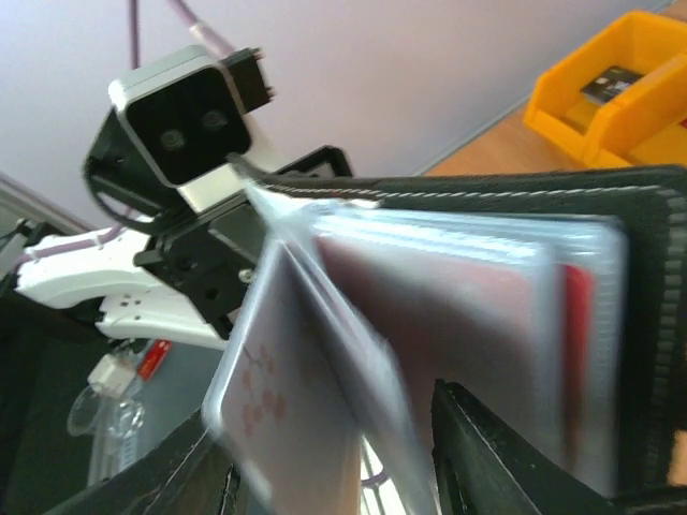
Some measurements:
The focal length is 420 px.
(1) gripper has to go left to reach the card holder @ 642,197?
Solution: No.
